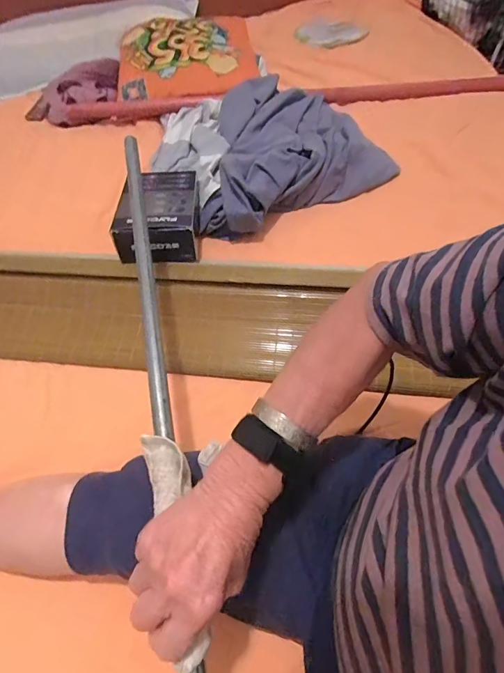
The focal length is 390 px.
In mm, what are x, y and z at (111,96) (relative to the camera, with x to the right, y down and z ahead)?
(-360, -616, 999)

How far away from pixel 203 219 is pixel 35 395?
432 mm

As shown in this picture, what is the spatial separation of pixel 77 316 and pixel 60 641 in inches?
20.01

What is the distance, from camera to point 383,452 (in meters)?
0.407

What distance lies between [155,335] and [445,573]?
324mm

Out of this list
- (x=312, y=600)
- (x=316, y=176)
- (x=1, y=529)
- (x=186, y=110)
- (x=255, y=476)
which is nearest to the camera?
(x=255, y=476)

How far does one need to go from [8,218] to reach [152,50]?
63.0 centimetres

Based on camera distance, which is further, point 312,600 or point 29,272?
point 29,272

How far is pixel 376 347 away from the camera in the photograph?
0.315 meters

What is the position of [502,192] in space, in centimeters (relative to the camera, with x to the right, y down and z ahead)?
(49.8, -28.5, 77.2)

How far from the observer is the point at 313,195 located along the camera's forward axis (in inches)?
31.12

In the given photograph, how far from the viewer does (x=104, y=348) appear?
62.3 centimetres

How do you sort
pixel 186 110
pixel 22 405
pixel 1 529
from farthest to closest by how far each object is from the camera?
1. pixel 186 110
2. pixel 22 405
3. pixel 1 529

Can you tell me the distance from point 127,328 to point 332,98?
2.583 ft

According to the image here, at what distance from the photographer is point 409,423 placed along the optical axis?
1.762 ft

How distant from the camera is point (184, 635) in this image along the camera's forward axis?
273 mm

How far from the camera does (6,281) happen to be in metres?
0.684

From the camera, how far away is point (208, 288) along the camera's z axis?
64.4 cm

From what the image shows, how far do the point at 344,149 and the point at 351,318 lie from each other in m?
0.587

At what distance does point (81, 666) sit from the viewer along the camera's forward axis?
23.23 inches

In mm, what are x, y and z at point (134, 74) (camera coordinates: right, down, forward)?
(-304, -678, 1009)

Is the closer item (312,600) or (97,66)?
(312,600)

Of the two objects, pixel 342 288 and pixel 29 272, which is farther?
pixel 29 272
